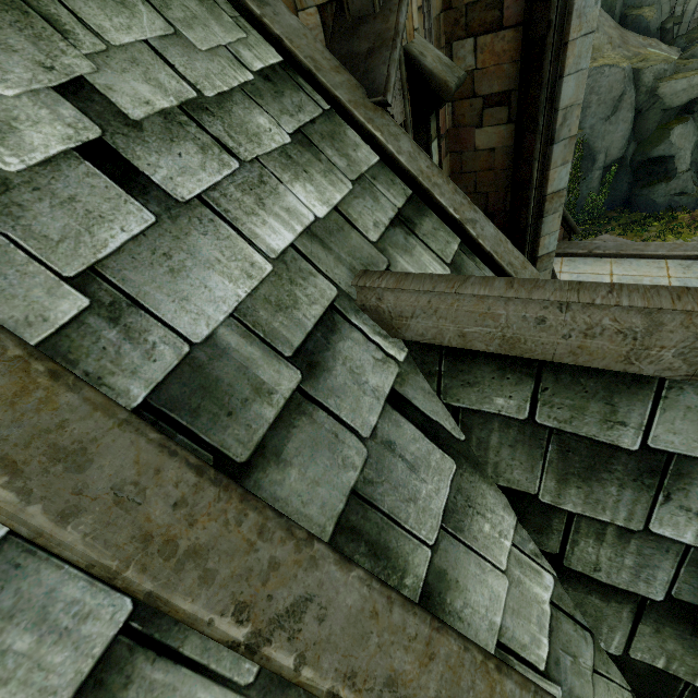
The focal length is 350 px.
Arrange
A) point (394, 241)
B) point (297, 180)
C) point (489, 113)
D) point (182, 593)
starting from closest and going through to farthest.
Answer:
point (182, 593) → point (297, 180) → point (394, 241) → point (489, 113)

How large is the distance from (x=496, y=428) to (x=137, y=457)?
2.54 m

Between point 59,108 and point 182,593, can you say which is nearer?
point 182,593

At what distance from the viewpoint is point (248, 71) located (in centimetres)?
323

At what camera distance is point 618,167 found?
21109 millimetres

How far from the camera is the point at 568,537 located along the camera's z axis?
2.89 metres

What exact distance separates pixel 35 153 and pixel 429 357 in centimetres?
294

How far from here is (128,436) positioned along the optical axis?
1696 mm

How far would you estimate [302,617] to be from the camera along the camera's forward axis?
1809 mm

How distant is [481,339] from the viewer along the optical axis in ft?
8.50

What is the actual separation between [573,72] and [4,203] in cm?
751

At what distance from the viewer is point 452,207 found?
4020 millimetres

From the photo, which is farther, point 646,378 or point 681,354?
point 646,378

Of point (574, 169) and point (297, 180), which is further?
point (574, 169)

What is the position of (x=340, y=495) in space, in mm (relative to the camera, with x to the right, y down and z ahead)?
(-53, 956, 2275)

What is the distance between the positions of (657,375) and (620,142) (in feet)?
83.2

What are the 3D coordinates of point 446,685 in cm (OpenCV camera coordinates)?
(58, 200, 207)

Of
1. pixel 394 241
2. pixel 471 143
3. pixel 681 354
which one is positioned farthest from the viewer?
pixel 471 143

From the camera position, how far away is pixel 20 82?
83.8 inches

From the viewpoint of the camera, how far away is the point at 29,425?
1528 millimetres

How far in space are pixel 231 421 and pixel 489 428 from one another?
2057 millimetres

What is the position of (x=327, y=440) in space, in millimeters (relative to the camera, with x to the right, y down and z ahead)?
(-144, 618, 2369)

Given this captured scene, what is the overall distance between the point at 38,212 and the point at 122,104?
1.08 metres
